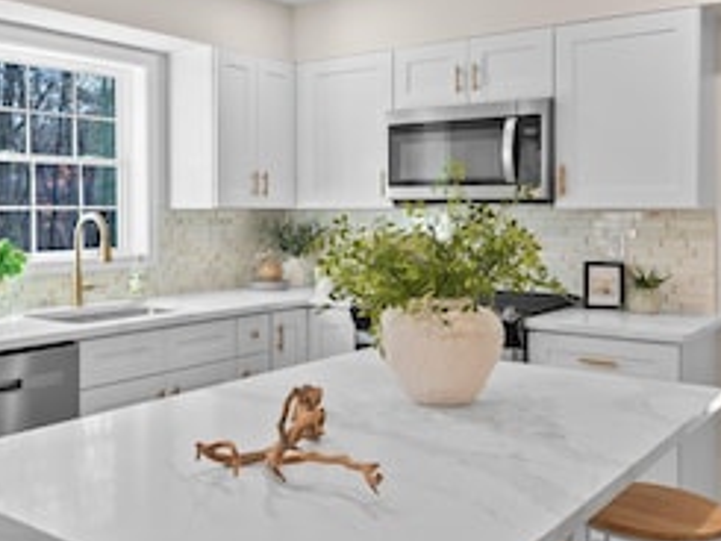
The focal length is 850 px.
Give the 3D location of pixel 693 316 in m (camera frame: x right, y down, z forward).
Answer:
(1.39, 0.18, 3.93)

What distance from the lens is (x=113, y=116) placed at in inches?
165

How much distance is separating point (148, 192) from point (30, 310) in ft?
3.13

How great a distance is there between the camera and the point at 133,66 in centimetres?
419

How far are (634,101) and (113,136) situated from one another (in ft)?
8.03

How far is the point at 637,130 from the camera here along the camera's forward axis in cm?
381

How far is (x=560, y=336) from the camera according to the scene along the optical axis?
3634 mm

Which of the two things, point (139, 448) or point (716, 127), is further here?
point (716, 127)

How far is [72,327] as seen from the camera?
10.0 ft

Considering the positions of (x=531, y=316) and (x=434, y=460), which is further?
(x=531, y=316)

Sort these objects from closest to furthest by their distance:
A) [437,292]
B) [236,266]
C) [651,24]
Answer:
[437,292], [651,24], [236,266]

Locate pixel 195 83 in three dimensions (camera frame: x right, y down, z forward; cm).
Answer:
(-86, -97, 426)

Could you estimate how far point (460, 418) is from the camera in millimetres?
1797

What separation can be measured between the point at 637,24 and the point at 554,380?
83.7 inches

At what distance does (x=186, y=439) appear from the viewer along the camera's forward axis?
1.61 m

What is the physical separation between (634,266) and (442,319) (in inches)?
100

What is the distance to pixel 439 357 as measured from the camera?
72.2 inches

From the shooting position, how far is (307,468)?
57.1 inches

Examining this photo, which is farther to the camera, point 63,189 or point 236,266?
point 236,266

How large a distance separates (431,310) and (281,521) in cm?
70

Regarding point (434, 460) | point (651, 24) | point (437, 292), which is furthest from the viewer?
point (651, 24)

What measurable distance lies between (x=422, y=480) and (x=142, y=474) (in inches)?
17.7

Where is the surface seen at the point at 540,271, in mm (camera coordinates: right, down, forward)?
(345, -2, 1776)
